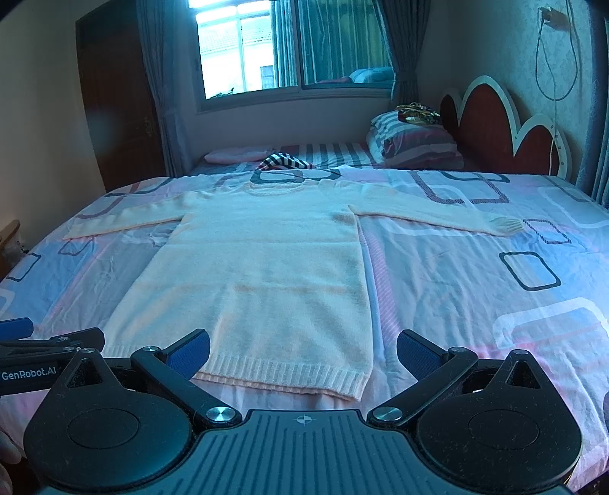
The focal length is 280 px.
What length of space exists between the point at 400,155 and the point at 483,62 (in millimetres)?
944

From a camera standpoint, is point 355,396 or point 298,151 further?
point 298,151

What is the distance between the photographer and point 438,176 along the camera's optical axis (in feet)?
2.420

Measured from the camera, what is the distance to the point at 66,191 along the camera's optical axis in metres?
1.856

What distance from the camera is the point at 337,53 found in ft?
8.669

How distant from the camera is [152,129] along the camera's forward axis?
6.600 ft

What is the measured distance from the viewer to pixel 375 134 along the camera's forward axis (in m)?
1.814

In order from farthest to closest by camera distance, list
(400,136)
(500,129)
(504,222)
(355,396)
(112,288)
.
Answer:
(400,136)
(500,129)
(504,222)
(112,288)
(355,396)

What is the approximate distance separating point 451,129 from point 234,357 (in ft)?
7.086

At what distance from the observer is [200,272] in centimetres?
43.1

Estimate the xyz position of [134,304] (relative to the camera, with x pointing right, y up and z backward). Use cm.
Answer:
(-25.9, -6.3, -37.1)

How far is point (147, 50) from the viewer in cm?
151.3

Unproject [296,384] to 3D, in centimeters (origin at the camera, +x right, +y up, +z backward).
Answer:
(-0.9, -12.3, -26.9)

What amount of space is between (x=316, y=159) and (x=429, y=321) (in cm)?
164.7

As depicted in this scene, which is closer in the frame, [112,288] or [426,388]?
[426,388]

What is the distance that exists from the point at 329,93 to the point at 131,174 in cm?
193.9

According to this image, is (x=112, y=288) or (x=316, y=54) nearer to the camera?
(x=112, y=288)

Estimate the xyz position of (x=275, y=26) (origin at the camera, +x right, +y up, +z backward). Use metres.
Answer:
(-0.260, 2.006, -1.783)

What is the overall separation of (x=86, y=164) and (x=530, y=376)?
10.356 ft

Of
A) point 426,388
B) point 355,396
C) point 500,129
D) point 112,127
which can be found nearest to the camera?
point 426,388

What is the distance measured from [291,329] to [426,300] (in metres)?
0.186

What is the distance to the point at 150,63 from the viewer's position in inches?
62.20

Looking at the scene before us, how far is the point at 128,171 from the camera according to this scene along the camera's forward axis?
7.341 ft
